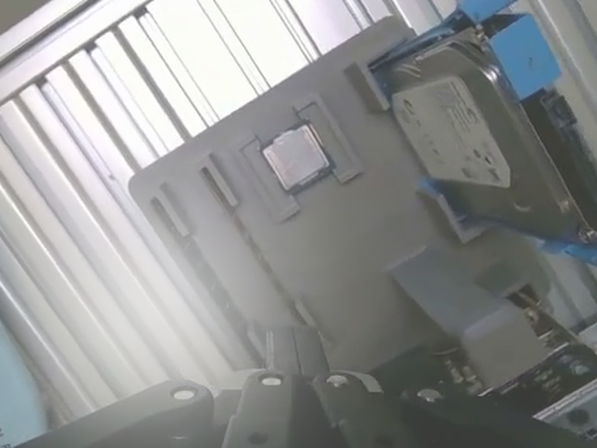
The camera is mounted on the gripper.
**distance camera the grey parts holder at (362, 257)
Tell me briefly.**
About 36.4 centimeters from the camera.

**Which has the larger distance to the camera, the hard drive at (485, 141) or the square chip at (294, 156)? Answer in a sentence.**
The square chip is more distant.

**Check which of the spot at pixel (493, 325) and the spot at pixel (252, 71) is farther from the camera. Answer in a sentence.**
The spot at pixel (252, 71) sits farther back.

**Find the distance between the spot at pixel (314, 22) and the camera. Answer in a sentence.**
It's 34.3 centimeters away.

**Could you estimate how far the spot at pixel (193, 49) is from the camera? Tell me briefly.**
Maybe 33.9 centimeters.

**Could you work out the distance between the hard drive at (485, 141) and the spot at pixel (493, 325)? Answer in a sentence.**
The distance is about 8.0 centimeters.

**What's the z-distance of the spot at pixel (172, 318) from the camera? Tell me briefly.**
36.9 centimeters.

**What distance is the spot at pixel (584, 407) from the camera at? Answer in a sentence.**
That's 32.8 centimeters.

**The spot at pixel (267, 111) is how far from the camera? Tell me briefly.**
Roughly 34.1 centimeters.

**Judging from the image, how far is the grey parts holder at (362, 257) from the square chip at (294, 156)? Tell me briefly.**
~8.3 centimeters

